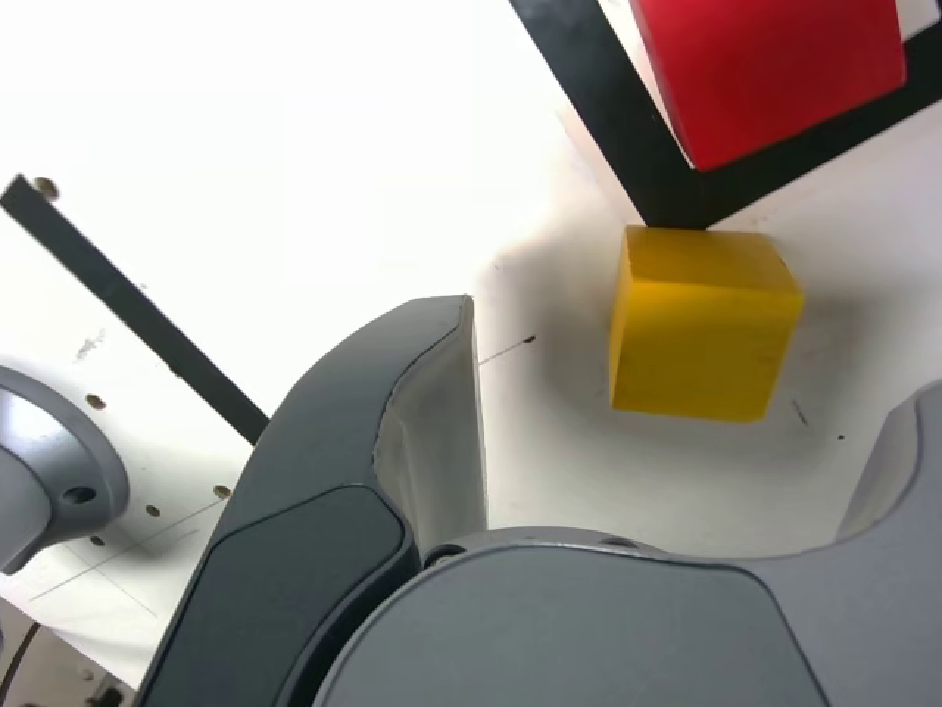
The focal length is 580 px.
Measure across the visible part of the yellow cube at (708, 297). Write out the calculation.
True size ≈ 5.3 cm
Edges: (697, 416), (714, 233)
Size in the image = √((714 - 697)² + (416 - 233)²) = 184 px
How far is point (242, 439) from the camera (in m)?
0.256
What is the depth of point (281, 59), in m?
0.167
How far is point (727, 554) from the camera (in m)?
0.236
